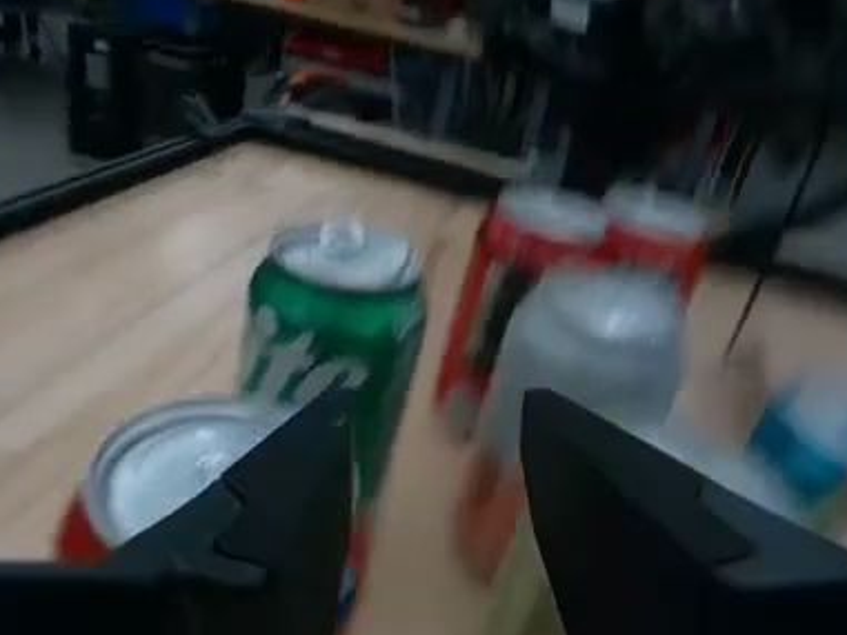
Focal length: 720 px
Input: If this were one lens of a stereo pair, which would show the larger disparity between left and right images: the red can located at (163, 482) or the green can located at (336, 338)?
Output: The red can.
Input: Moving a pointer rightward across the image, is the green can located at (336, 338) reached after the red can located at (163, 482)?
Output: Yes.
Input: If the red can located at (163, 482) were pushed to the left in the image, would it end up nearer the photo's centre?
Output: No.
